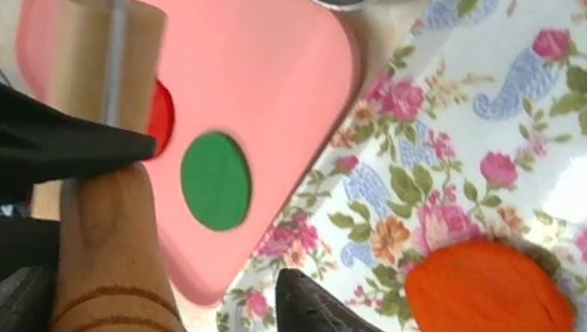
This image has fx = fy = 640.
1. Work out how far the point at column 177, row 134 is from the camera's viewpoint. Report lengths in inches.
16.8 inches
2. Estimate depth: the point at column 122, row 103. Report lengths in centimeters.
19.1 centimeters
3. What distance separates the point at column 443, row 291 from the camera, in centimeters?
30.6 centimeters
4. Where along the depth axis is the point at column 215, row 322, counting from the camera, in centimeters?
43.6 centimeters
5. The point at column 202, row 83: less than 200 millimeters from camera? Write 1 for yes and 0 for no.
0
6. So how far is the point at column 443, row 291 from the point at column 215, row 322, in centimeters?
18.4 centimeters
